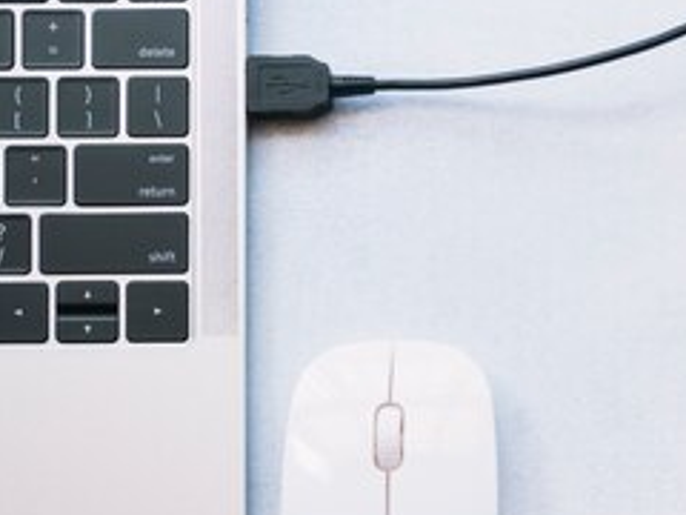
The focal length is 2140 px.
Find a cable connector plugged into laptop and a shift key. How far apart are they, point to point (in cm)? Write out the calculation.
Cable connector plugged into laptop: at (295, 87), depth ~ 59.4 cm
Shift key: at (115, 244), depth ~ 57.7 cm
Difference across the image ~ 6.5 cm
Depth difference = 59.4 - 57.7 = 1.7 cm
Total distance = sqrt(difference across the image**2 + depth difference**2) = sqrt(6.5**2 + 1.7**2) = 6.7 cm
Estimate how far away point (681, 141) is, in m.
0.604
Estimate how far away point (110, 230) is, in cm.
57.7
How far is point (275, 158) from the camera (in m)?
0.600
